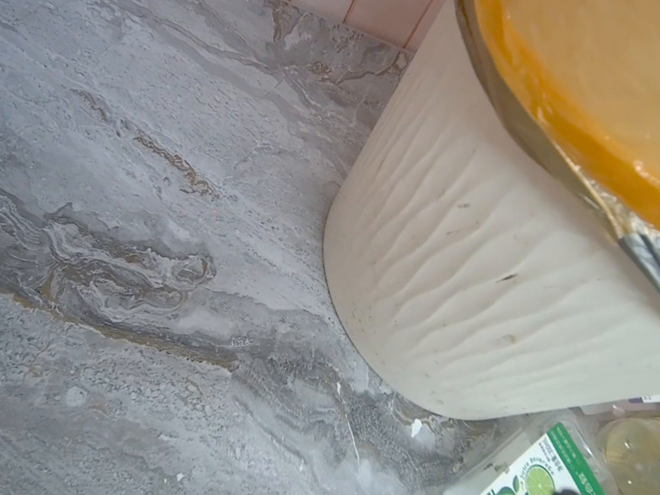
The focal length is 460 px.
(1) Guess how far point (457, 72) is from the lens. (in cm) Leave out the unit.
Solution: 19.2
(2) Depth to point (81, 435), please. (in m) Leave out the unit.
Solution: 0.240
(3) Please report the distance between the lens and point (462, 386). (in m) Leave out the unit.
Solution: 0.271
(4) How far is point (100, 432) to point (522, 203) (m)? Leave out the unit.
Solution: 0.236
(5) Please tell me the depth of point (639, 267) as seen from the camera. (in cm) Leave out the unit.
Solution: 14.8
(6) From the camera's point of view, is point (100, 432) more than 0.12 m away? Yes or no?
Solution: yes
